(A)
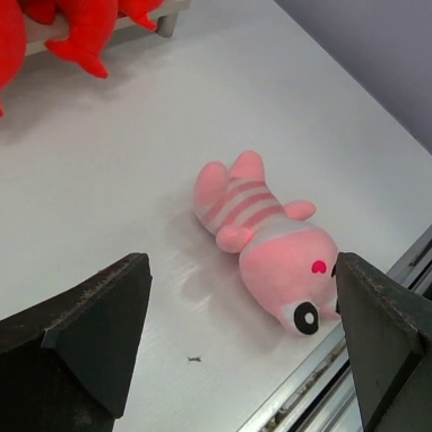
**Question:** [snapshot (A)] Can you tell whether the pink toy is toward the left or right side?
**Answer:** right

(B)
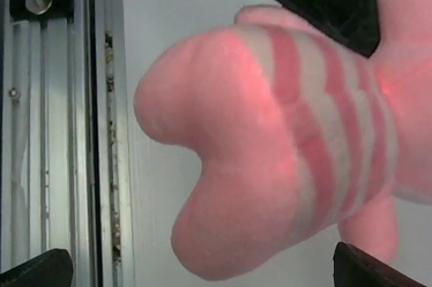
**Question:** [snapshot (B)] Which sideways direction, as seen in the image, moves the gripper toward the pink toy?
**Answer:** right

